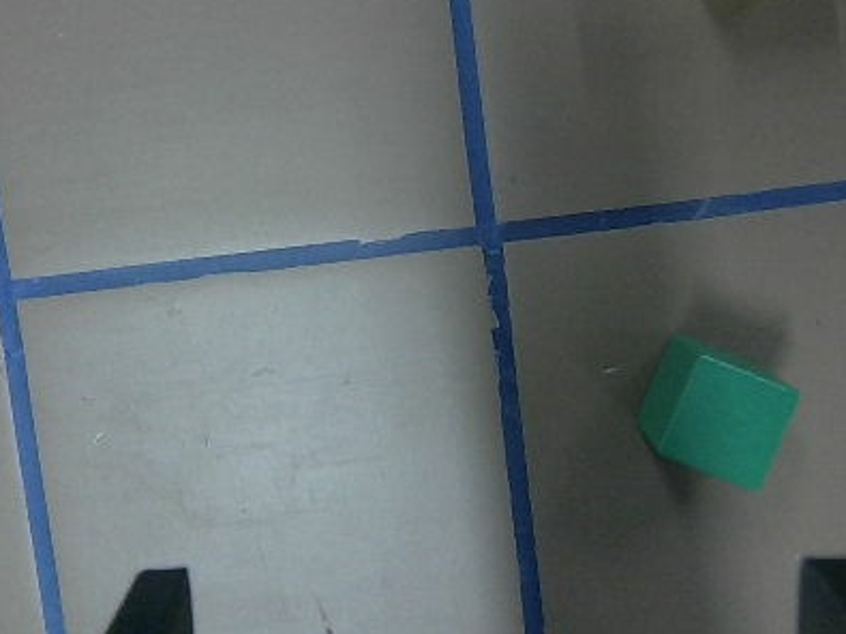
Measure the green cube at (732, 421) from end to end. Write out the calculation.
Physical size ≈ 6.1 cm
Edges: (652, 387), (780, 441)
Apparent size = √((780 - 652)² + (441 - 387)²) = 139 px
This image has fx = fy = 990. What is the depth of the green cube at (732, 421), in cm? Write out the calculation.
Distance = focal length × physical size / apparent size = 990 × 6.1 / 139 = 43.4 cm
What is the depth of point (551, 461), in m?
0.493
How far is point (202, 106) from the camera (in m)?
0.478
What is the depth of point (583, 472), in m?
0.493
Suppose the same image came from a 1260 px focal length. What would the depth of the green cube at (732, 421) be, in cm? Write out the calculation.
Distance = focal length × physical size / apparent size = 1260 × 6.1 / 139 = 55.3 cm
